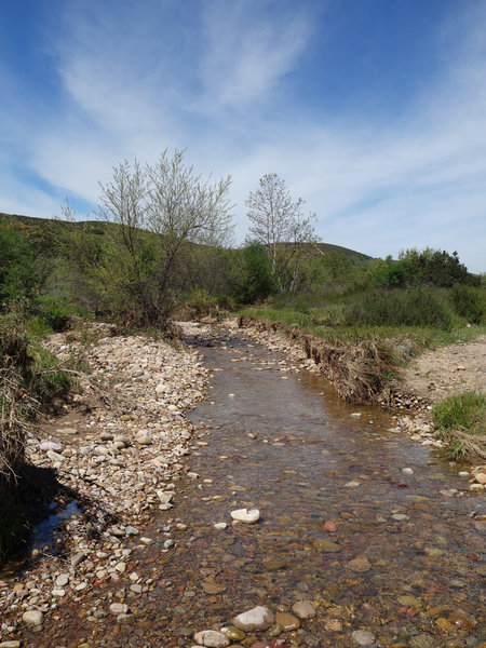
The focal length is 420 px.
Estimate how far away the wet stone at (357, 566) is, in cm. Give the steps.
Endpoints: (347, 563), (371, 565)
Real span ~ 19.4 cm
Span in the image = sqrt((371 - 347)**2 + (565 - 563)**2) = 24 px
Distance = focal length * real span / span in the image = 420 * 19.4 / 24 = 339.5 cm
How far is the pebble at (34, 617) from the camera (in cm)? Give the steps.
Endpoints: (22, 618), (44, 618)
Real span ~ 14.0 cm
Span in the image = 44 - 22 = 22 px
Distance = focal length * real span / span in the image = 420 * 14.0 / 22 = 267.3 cm
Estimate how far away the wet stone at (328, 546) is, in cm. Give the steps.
Endpoints: (313, 544), (341, 547)
Real span ~ 24.4 cm
Span in the image = sqrt((341 - 313)**2 + (547 - 544)**2) = 28 px
Distance = focal length * real span / span in the image = 420 * 24.4 / 28 = 366.0 cm
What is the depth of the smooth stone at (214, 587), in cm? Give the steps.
Endpoints: (201, 586), (225, 588)
Real span ~ 17.8 cm
Span in the image = sqrt((225 - 201)**2 + (588 - 586)**2) = 24 px
Distance = focal length * real span / span in the image = 420 * 17.8 / 24 = 311.5 cm
